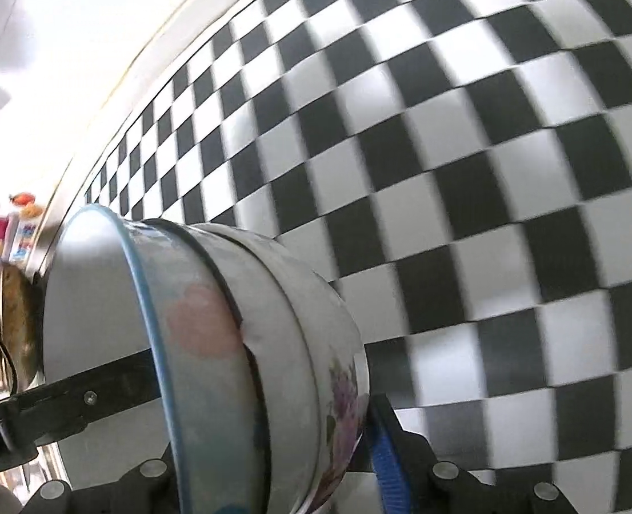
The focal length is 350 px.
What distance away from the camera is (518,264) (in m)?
0.168

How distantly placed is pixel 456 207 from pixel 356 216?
0.066m

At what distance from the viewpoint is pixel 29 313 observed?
0.512 metres

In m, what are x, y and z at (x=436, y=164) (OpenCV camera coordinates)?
(0.071, -0.056, 0.197)

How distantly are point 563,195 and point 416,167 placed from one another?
89 millimetres

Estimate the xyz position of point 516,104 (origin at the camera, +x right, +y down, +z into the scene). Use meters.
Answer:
(0.115, -0.092, 0.167)

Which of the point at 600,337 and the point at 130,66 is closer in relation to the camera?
the point at 600,337

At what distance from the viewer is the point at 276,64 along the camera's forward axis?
274mm

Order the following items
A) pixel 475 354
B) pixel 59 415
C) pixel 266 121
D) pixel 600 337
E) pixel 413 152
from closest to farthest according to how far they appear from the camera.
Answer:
pixel 59 415 < pixel 600 337 < pixel 475 354 < pixel 413 152 < pixel 266 121

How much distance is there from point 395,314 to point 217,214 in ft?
0.601

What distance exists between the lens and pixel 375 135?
221mm

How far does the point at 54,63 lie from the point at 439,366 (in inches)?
20.07

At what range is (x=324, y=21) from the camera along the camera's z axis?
246 mm

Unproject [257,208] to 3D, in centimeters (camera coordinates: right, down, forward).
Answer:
(-4.6, -3.9, 28.0)

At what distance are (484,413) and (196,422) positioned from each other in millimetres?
171

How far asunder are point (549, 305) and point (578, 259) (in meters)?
0.029

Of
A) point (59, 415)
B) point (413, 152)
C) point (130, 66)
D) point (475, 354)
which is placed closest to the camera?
point (59, 415)

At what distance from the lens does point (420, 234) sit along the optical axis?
0.202 metres

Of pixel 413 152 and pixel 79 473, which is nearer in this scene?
pixel 79 473

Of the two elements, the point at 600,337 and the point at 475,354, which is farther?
the point at 475,354

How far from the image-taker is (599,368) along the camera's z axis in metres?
0.135

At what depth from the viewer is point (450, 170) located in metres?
0.192

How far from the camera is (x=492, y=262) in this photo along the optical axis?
17.7cm
